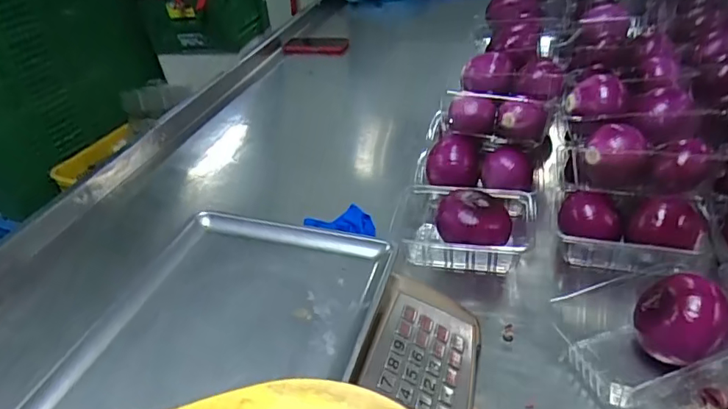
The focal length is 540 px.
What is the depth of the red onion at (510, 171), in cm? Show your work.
Edges: (481, 168), (533, 168)
Physical size ≈ 7.8 cm
Size in the image = 533 - 481 = 52 px
Distance = focal length × physical size / size in the image = 540 × 7.8 / 52 = 81.0 cm
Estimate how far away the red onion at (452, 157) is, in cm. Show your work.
Edges: (426, 160), (480, 160)
Physical size ≈ 7.8 cm
Size in the image = 480 - 426 = 54 px
Distance = focal length × physical size / size in the image = 540 × 7.8 / 54 = 78.0 cm
